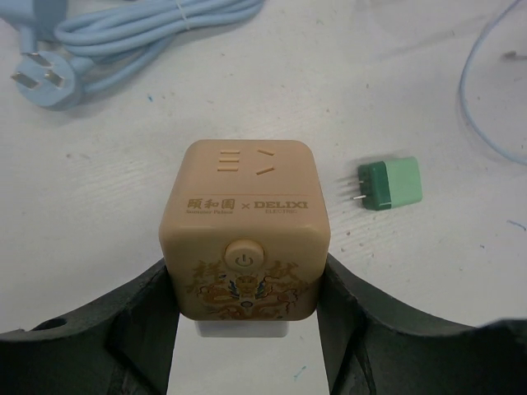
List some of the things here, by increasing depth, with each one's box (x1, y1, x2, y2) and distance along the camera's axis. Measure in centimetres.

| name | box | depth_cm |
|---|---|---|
| thin light blue cable | [54, 0, 264, 93] | 22.4 |
| green usb charger | [355, 157, 422, 211] | 26.7 |

